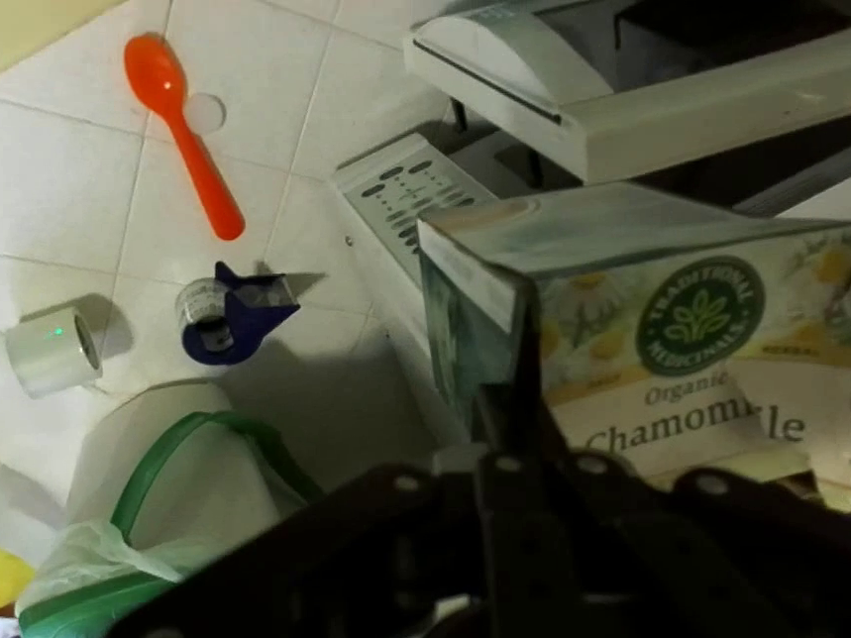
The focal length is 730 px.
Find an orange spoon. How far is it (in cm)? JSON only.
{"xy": [158, 82], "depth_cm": 48.8}
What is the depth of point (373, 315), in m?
0.662
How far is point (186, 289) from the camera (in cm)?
57.9
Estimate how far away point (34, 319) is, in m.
0.556
